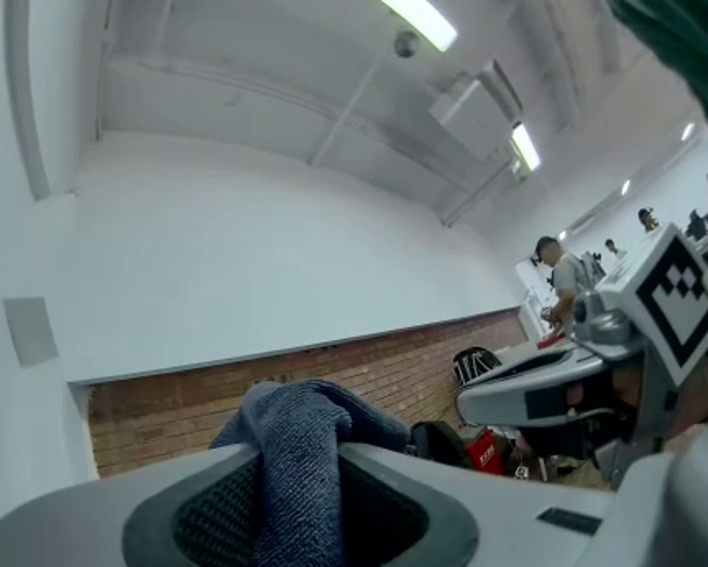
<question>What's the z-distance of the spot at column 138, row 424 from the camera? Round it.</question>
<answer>61cm.</answer>
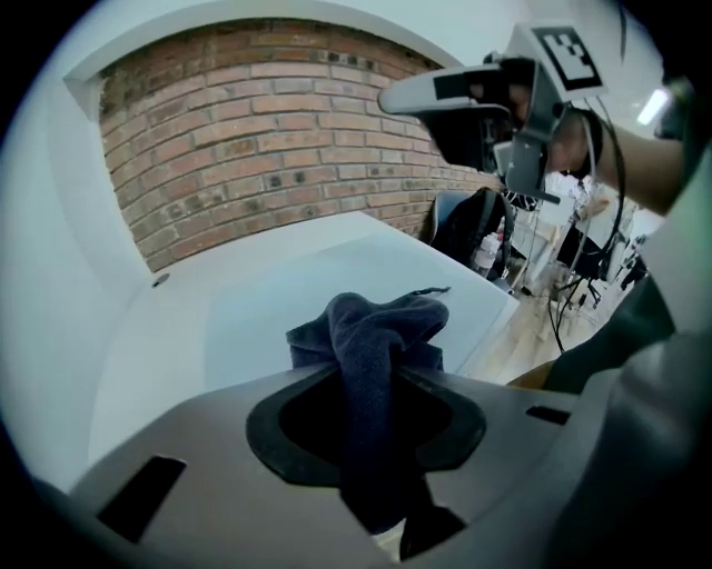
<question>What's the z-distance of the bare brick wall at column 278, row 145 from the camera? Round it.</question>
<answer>39cm.</answer>
